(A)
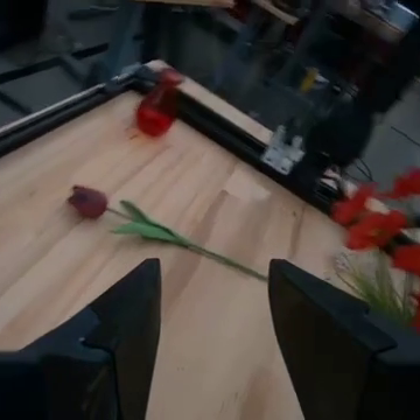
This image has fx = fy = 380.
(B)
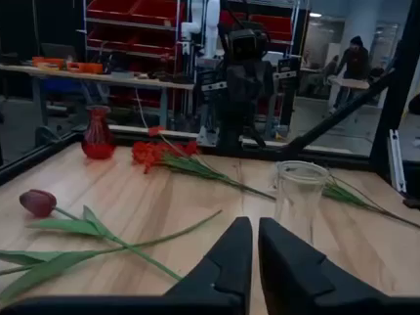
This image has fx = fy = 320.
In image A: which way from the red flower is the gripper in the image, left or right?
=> right
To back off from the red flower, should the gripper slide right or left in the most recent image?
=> right
